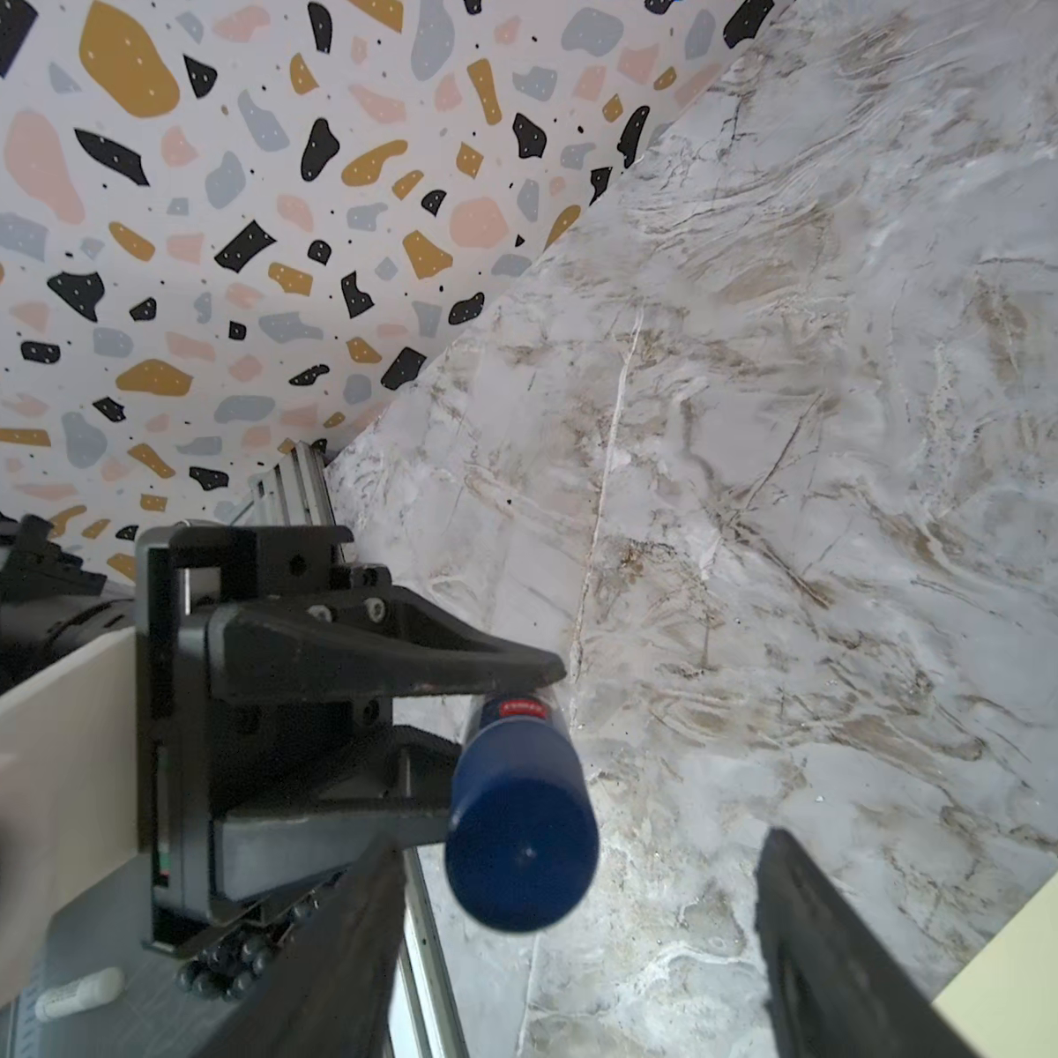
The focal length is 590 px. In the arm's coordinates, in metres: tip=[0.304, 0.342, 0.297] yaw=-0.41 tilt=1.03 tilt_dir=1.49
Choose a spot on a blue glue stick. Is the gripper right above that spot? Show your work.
Blue glue stick: pixel (523, 825)
Where the gripper would land: (592, 862)
Gap right in the picture ≈ -0.010 m
Gap up in the picture ≈ 0.005 m
Picture right, in the arm's axes = (cos(yaw), sin(yaw)) = (cos(-0.41), sin(-0.41)) = (0.917, -0.399)
Picture up, in the arm's axes = (-sin(yaw), cos(yaw)) = (0.399, 0.917)
Move = gap right × picture right + gap up × picture up = -0.010 × (0.917, -0.399) + 0.005 × (0.399, 0.917) = (-0.007, 0.009) m
Goal = tip + move = (0.304, 0.342) + (-0.007, 0.009) = (0.297, 0.351) m
Distance to move = √((-0.007)² + 0.009²) = 0.011 m
Lined up (within 0.02 m)? 0.011 < 0.02, so yes
